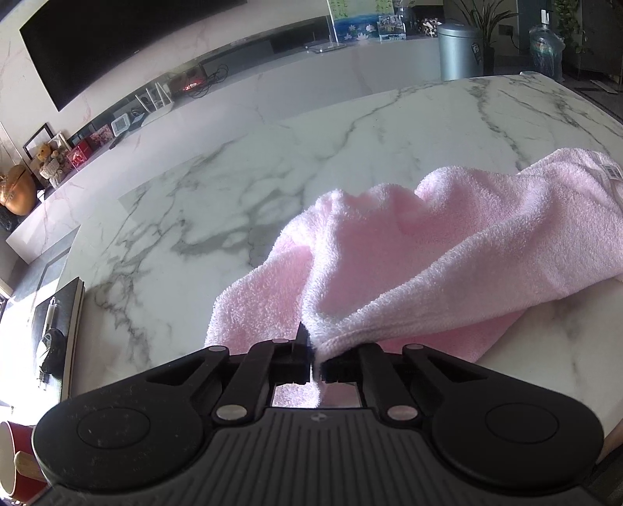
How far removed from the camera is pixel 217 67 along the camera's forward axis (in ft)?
4.21

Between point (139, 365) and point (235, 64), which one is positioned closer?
point (139, 365)

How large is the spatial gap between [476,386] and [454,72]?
5.268 ft

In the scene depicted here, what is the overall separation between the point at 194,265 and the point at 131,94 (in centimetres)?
156.5

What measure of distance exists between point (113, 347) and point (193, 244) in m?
0.15

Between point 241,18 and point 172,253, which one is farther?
point 241,18

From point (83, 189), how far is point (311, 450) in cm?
184.5

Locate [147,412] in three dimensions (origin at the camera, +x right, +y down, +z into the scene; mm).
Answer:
(-40, 37, 54)

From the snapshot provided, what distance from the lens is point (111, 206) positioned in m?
0.46

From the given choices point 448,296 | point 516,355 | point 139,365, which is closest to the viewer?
point 448,296

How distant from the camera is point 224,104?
1215 mm

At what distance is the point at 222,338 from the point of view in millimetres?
169

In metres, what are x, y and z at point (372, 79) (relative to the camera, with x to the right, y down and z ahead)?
(0.291, -0.941, 1.295)

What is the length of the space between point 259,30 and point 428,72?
3.124 ft

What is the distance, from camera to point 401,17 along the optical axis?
1149 millimetres

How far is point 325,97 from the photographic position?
132.2cm

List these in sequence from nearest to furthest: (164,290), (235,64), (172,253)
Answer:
(164,290) → (172,253) → (235,64)

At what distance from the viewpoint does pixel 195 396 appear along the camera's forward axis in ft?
0.21

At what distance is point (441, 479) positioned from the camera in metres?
0.04

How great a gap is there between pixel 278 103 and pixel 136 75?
0.84 meters

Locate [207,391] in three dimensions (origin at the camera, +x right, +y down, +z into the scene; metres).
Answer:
(-0.031, 0.037, 0.071)

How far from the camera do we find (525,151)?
28.8 cm

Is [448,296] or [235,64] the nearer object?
[448,296]
